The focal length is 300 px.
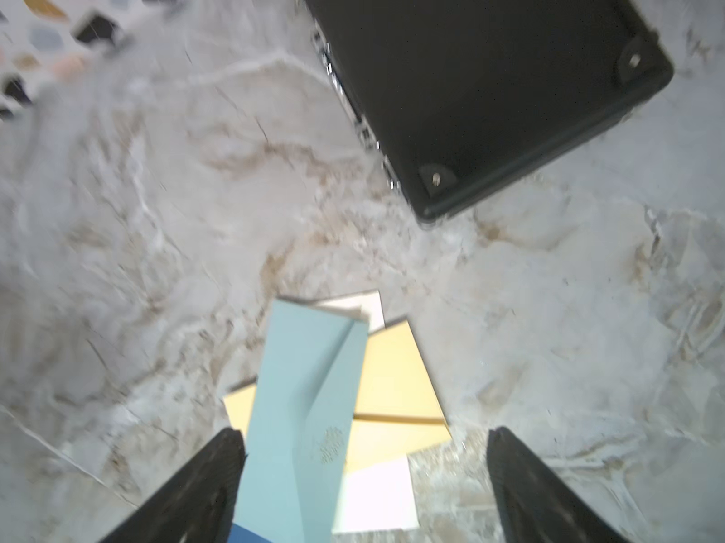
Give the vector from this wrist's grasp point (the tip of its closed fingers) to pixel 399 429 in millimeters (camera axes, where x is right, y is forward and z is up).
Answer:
(34, 198, -91)

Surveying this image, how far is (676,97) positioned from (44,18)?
67.8 centimetres

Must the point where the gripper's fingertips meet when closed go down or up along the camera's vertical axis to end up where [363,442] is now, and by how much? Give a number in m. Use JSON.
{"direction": "down", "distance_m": 0.108}

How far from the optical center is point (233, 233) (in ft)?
1.160

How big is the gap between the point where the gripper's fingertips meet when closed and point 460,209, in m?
0.217

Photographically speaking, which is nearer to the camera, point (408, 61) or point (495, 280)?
point (408, 61)

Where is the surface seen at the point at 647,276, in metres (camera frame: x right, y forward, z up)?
(0.248, 0.261, -0.004)

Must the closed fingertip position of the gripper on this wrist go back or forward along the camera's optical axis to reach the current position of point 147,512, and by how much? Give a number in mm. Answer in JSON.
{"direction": "back", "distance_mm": 31}

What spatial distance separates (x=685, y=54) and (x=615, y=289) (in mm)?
198

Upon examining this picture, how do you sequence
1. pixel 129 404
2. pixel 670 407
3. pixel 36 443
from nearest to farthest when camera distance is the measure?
pixel 670 407, pixel 129 404, pixel 36 443

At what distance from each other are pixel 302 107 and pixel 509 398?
0.352 m

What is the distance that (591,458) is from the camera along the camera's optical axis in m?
0.268

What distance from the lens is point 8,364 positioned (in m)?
0.427

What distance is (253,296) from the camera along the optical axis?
0.348m

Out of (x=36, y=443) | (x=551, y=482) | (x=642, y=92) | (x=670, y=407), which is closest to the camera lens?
(x=551, y=482)

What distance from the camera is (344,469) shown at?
0.314m

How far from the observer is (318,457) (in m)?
0.311

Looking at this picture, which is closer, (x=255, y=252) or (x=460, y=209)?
(x=460, y=209)

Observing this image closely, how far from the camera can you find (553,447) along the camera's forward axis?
0.275m

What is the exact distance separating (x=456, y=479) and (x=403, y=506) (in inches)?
2.34

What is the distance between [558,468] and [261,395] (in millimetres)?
294

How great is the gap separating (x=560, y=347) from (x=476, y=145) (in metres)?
0.185

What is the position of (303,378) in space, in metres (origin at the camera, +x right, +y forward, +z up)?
(-0.061, 0.318, -0.103)

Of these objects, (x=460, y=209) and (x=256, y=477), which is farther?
(x=256, y=477)

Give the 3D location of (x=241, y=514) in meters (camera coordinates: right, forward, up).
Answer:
(-0.128, 0.327, -0.241)

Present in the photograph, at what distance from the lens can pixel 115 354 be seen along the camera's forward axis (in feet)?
1.270

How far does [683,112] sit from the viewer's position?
25.7cm
